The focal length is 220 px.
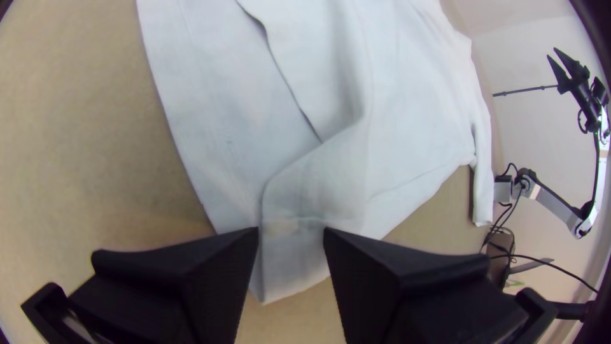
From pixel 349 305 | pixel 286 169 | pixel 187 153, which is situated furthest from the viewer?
pixel 286 169

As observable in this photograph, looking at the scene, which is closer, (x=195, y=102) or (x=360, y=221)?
(x=195, y=102)

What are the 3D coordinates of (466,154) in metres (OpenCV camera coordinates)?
(0.258, -0.032, 0.245)

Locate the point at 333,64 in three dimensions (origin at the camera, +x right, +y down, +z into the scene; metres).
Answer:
(0.032, -0.081, 0.143)

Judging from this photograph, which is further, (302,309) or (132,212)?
(302,309)

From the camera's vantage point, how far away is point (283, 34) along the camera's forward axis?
12.6cm

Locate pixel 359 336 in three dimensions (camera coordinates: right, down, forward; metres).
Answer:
(0.025, 0.058, 0.061)

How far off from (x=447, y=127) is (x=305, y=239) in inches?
9.19

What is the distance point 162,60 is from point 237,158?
0.07 meters

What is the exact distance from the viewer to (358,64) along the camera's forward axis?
147 mm

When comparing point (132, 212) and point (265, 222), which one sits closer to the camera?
point (132, 212)

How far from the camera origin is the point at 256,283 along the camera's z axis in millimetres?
118

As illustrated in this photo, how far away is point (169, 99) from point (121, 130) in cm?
3.1

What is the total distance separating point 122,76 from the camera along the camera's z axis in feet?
0.28

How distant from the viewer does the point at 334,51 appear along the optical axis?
0.469 feet

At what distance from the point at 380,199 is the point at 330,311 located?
0.310ft

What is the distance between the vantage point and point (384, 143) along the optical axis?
157 mm

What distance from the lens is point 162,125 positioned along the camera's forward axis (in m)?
0.10

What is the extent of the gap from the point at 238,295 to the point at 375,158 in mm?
126

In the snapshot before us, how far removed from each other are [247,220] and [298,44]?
11.9cm

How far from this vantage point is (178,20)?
3.77 inches

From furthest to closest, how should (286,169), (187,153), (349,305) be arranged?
(286,169) > (187,153) > (349,305)

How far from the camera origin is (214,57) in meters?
0.11
